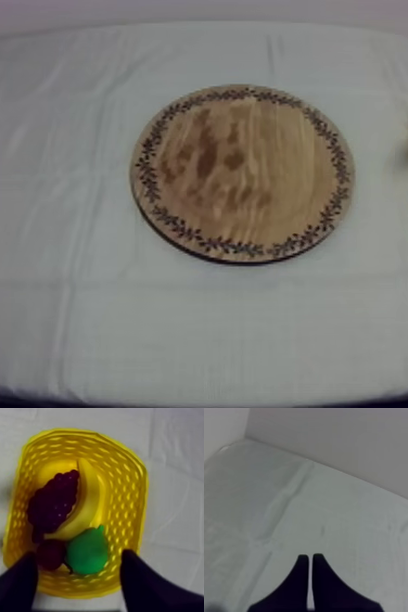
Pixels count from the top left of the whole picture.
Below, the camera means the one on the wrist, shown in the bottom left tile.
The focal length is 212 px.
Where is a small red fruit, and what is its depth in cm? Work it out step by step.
Pixel: (50, 553)
Endpoints: (51, 539), (51, 571)
Apparent size = 571 − 539 = 32 px
Real size ≈ 4.8 cm
Distance from the camera = focal length × real size / apparent size = 212 × 4.8 / 32 = 31.8 cm
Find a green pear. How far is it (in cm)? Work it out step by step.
Pixel: (86, 552)
Endpoints: (66, 558), (108, 546)
Apparent size = √((108 − 66)² + (558 − 546)²) = 44 px
Real size ≈ 6.8 cm
Distance from the camera = focal length × real size / apparent size = 212 × 6.8 / 44 = 32.8 cm
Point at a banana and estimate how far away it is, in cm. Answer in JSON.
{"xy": [91, 497], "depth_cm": 34.4}
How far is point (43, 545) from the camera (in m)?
0.310
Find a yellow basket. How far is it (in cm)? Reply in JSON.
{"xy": [136, 489], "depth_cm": 30.8}
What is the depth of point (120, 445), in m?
0.271
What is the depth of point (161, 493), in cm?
40.2
